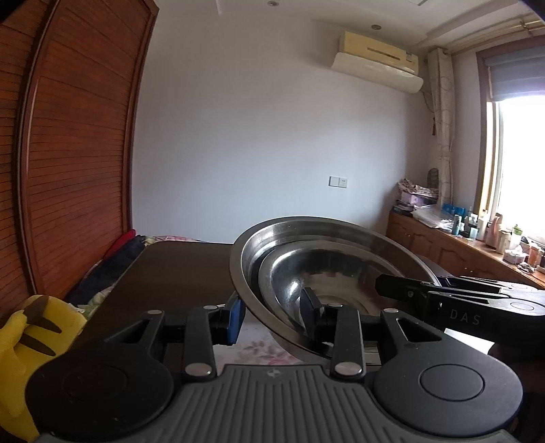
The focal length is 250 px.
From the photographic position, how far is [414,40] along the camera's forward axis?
1532 millimetres

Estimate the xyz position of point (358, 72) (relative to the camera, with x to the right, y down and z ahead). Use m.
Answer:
(0.710, -1.390, 1.750)

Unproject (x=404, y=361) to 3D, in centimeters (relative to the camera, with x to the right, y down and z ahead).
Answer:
(3.7, 3.6, 6.0)

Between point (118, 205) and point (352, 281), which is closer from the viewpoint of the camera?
point (352, 281)

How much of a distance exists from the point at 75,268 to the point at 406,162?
2.474 metres

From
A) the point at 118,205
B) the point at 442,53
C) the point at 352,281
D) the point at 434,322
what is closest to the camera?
the point at 434,322

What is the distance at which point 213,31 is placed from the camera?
1.614m

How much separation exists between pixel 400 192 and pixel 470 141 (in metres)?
0.817

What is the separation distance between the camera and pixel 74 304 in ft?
1.817

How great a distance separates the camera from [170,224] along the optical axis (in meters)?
2.057

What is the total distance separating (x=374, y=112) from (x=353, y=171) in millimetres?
584

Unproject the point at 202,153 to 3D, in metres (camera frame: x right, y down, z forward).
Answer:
(-0.593, -0.668, 1.919)

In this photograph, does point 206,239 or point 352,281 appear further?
point 206,239

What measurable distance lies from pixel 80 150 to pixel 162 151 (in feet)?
4.406

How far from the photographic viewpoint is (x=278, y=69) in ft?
5.802

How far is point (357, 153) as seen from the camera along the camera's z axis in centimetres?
200.6

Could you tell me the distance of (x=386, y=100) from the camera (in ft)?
6.155

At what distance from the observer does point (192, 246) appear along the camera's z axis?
0.473 meters

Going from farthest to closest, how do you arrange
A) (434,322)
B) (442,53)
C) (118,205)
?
(442,53)
(118,205)
(434,322)

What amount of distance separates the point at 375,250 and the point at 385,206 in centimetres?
214.1

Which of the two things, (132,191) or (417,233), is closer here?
(417,233)

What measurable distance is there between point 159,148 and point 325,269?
6.828 feet

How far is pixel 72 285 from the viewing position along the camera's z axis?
0.647 m
